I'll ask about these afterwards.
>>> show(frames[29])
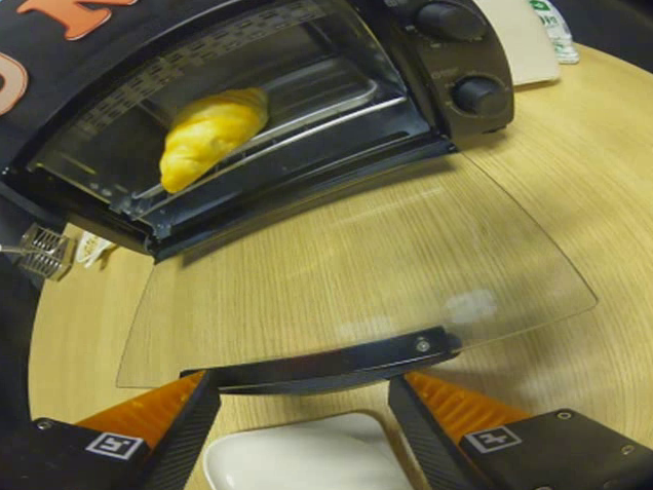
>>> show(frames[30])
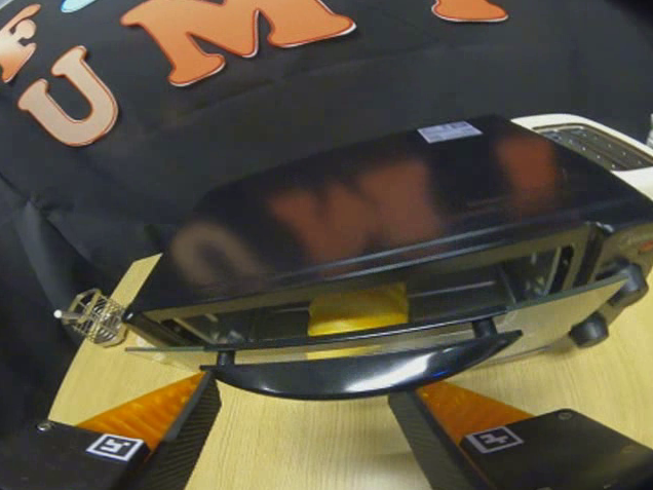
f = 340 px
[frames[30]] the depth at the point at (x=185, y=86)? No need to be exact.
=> 63 centimetres
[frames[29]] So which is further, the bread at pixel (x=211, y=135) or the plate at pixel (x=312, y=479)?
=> the bread
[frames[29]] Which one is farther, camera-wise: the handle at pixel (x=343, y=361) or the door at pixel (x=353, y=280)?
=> the door
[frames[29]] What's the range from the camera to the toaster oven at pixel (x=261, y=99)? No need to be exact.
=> 25 centimetres
